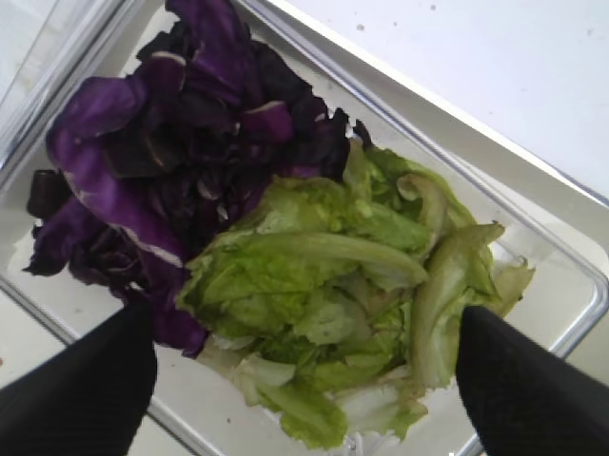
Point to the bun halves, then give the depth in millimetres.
I can't find the bun halves in this picture.
